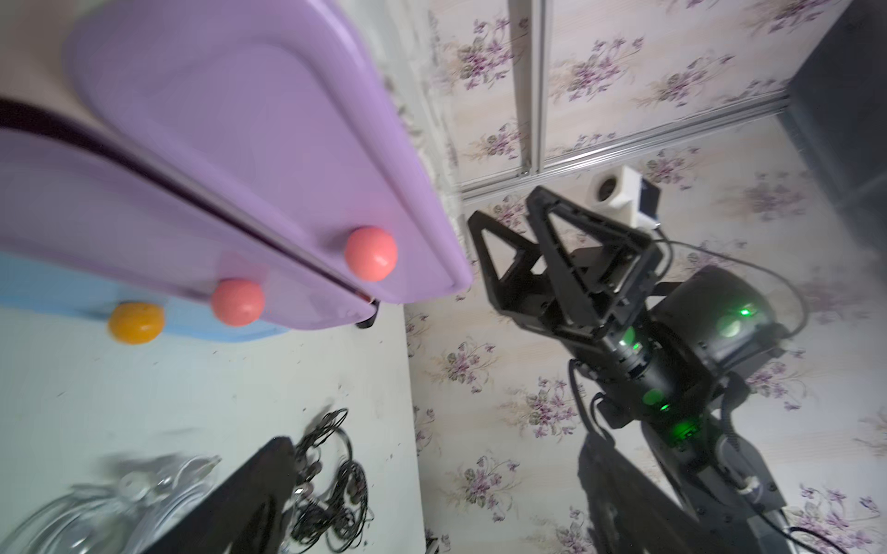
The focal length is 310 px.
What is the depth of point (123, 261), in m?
0.128
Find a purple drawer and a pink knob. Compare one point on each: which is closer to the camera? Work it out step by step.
Purple drawer: pixel (245, 89), depth ≈ 7.2 cm
Pink knob: pixel (371, 249), depth ≈ 12.8 cm
Comparison: 7.2 < 12.8
Answer: purple drawer
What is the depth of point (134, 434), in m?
0.199
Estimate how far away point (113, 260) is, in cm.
12.7
